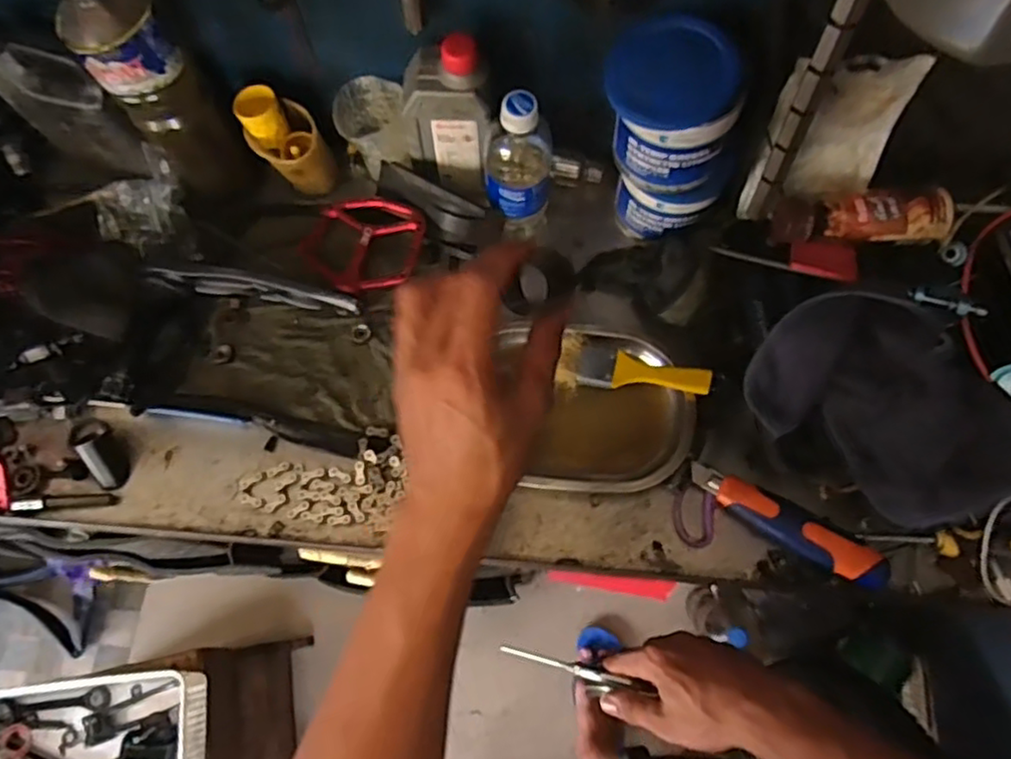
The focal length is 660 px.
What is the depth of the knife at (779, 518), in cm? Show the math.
Edge pixels: (690, 469), (888, 581)
Real span parallel to the image plane ≈ 19.0 cm
Span in pixels = √((888 − 690)² + (581 − 469)²) = 227 px
Depth = focal length × real span ÷ span in pixels = 660 × 19.0 ÷ 227 = 55.2 cm
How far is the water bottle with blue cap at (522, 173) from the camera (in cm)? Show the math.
Edge pixels: (525, 90), (511, 235)
Real span parallel to the image plane ≈ 13.7 cm
Span in pixels = √((525 − 511)² + (235 − 90)²) = 146 px
Depth = focal length × real span ÷ span in pixels = 660 × 13.7 ÷ 146 = 61.9 cm
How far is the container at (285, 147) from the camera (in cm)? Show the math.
Edge pixels: (236, 94), (336, 183)
Real span parallel to the image plane ≈ 13.2 cm
Span in pixels = √((336 − 236)² + (183 − 94)²) = 134 px
Depth = focal length × real span ÷ span in pixels = 660 × 13.2 ÷ 134 = 65.0 cm
